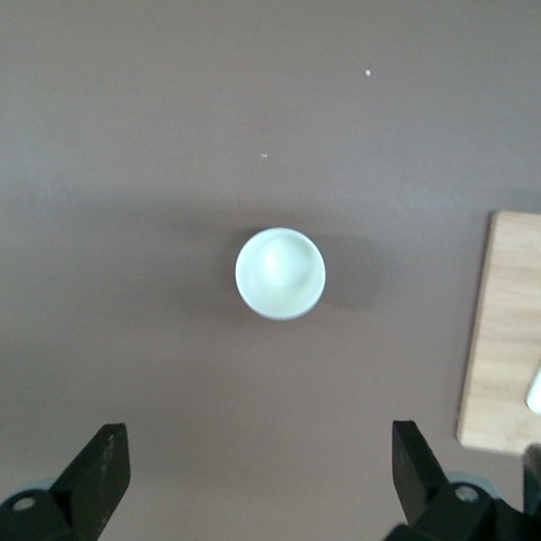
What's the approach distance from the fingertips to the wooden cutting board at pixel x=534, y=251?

0.262 metres along the approach axis.

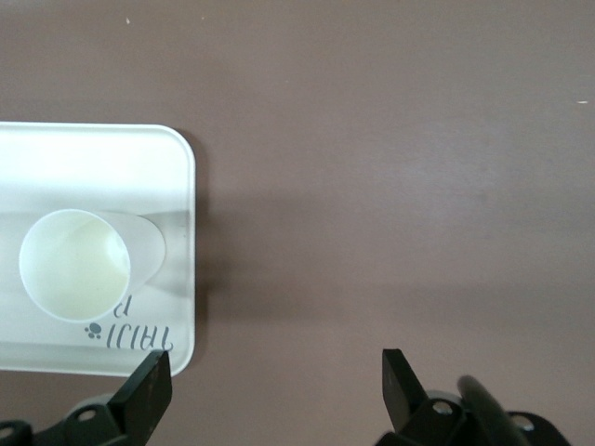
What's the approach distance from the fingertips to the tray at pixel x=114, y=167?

0.162 metres along the approach axis.

